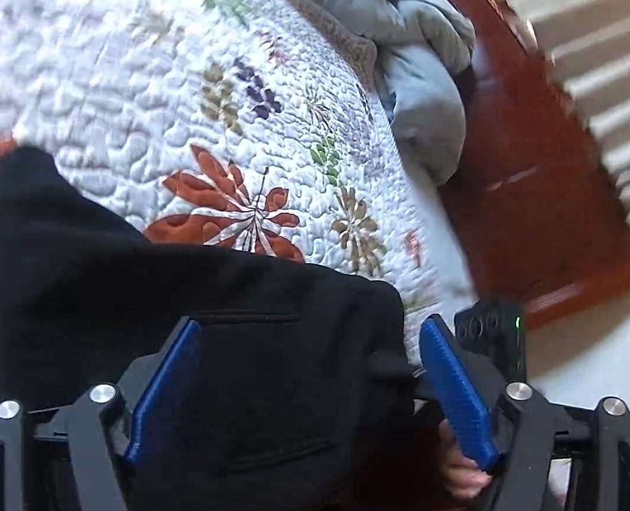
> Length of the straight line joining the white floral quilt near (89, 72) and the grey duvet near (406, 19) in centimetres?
73.9
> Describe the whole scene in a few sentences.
A bed covered with a white quilt patterned with colorful flowers and leaves fills much of the view, with a bunched grey cover and a red-brown wooden panel beyond it. Dark fabric lies in the foreground, and part of a hand is visible near a black device with a small green light. Two gripper fingers with blue pads reach in from the bottom.
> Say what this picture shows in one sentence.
A gripper with blue pads is in front of black fabric beside a bed with a floral quilt.
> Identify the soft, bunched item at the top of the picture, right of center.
It is a grey duvet or blanket.
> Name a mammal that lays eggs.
The platypus is a mammal that lays eggs.
